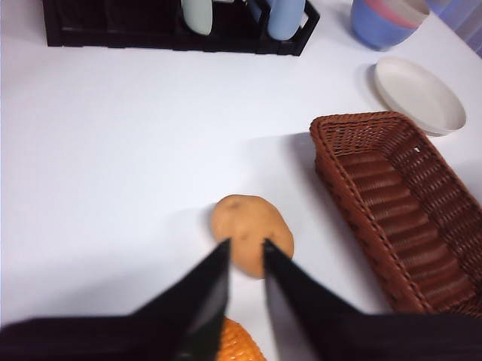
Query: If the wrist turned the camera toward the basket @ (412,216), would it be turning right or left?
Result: right
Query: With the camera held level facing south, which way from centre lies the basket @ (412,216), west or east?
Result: west
